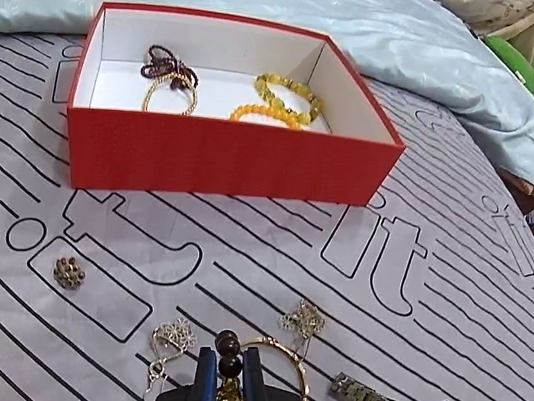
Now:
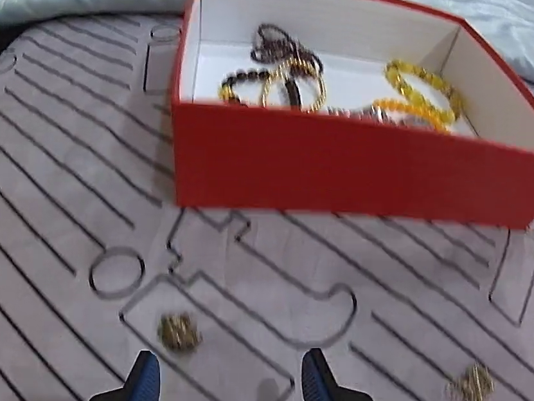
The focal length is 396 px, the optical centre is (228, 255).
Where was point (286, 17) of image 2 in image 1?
[174, 39]
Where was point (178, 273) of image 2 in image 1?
[70, 233]
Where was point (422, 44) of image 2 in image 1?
[291, 59]
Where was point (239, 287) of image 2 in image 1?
[114, 243]
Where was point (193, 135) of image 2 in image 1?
[84, 134]
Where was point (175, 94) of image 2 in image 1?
[70, 104]
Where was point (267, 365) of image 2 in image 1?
[133, 297]
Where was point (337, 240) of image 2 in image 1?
[191, 211]
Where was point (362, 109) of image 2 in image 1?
[227, 113]
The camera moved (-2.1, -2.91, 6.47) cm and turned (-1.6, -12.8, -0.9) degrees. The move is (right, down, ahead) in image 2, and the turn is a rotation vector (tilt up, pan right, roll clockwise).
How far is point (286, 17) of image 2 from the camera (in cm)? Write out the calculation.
In image 1: (174, 39)
Lens distortion: too large to triangulate
Depth ~ 27.1 cm
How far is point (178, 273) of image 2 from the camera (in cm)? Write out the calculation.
In image 1: (70, 233)
Lens distortion: too large to triangulate
Depth ~ 17.9 cm
